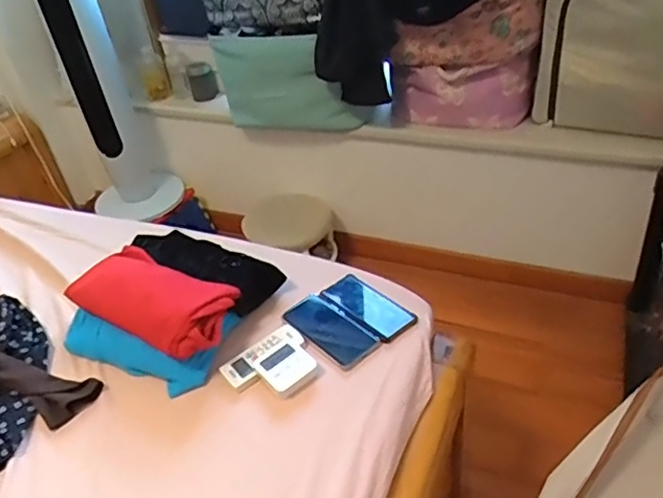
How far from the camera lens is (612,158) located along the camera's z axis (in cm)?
135.6

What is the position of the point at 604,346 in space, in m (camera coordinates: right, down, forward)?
(0.706, 0.252, 1.524)

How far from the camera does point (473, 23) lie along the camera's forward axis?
133.9cm

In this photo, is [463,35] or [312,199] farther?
[312,199]

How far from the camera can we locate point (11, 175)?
1.866 metres

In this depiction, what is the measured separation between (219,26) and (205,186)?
55.8cm

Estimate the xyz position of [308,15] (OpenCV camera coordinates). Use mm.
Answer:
(-54, -556, 1404)

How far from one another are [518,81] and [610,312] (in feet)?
2.220

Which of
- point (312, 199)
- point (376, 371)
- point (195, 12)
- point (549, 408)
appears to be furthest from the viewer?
point (312, 199)

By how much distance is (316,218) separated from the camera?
6.164 feet

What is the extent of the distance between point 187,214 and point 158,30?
0.568m

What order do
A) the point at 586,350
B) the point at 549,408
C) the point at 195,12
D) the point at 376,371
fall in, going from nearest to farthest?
the point at 376,371 → the point at 549,408 → the point at 586,350 → the point at 195,12

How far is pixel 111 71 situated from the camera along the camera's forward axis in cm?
161.5

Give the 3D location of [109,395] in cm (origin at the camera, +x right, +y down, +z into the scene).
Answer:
(-34.0, 22.4, 90.2)

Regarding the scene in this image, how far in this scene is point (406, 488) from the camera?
0.764 m

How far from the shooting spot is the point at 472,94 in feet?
4.823

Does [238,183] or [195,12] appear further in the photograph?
[238,183]

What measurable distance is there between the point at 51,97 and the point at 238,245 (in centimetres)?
117.7

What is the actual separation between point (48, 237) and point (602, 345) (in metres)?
1.358

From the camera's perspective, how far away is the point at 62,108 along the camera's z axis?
194.6 cm

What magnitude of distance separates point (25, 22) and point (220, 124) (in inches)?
25.99

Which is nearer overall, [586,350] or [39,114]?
[586,350]

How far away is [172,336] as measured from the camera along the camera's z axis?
2.830ft
